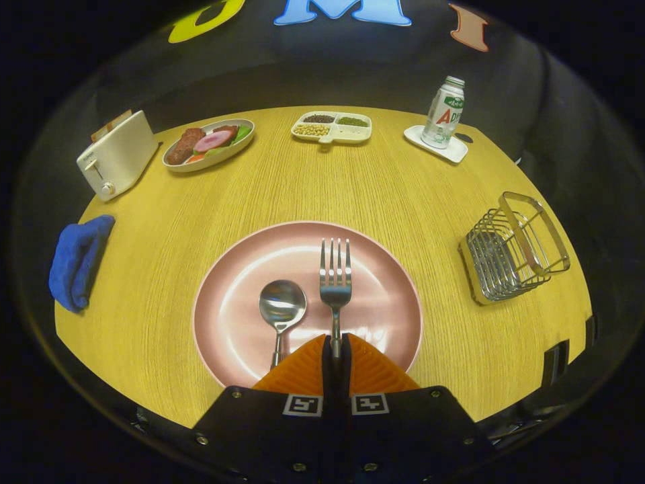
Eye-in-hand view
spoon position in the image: (281, 305)
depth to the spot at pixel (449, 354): 15.7 cm
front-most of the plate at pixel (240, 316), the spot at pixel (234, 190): The plate at pixel (240, 316)
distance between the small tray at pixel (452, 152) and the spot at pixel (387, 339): 44.7 cm
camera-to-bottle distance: 30.8 cm
